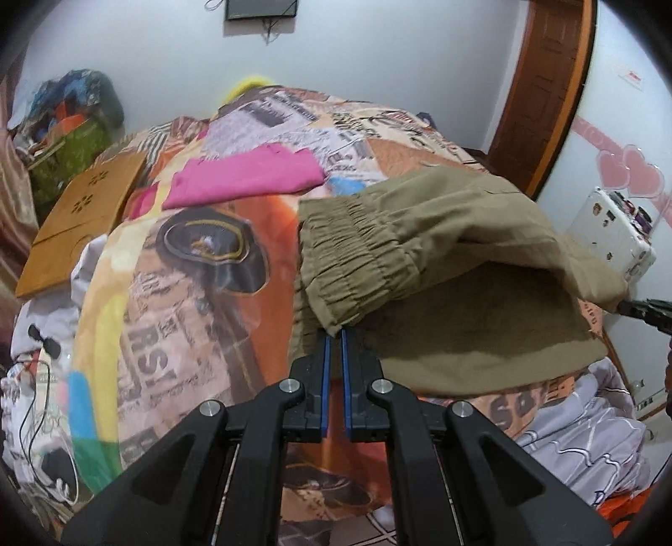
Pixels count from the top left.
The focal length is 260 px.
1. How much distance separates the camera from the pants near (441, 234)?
11.4 cm
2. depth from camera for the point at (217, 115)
70.4 cm
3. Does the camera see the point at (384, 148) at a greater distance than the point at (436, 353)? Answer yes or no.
Yes
